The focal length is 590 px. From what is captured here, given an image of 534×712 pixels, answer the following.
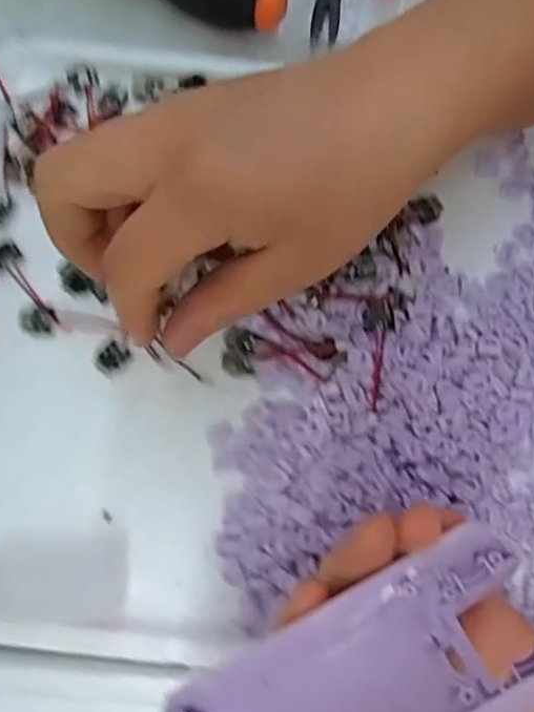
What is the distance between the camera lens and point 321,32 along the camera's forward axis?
293mm

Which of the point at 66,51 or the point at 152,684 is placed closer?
the point at 152,684

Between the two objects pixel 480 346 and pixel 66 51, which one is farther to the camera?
pixel 66 51

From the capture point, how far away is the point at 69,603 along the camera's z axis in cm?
23.3

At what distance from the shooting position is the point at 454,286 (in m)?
0.251

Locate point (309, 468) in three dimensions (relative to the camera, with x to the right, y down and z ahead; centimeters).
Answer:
(1.7, 4.4, 23.6)

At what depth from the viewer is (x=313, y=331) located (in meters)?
0.247

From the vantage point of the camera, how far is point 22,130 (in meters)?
0.271

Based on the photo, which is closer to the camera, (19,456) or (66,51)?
(19,456)

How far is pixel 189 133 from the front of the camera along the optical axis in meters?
0.168

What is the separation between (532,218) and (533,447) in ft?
0.333

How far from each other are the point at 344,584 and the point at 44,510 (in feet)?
0.430

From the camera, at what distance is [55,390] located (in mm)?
254

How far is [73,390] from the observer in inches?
10.00

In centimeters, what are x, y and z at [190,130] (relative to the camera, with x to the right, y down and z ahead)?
(-2.1, -6.4, 16.8)

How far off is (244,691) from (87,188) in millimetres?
158

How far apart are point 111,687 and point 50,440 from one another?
95mm

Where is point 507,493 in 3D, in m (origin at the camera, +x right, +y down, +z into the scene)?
(0.098, 0.056, 0.236)

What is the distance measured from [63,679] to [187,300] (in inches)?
5.80

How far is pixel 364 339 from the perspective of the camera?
0.789ft

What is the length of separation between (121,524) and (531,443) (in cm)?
17.0
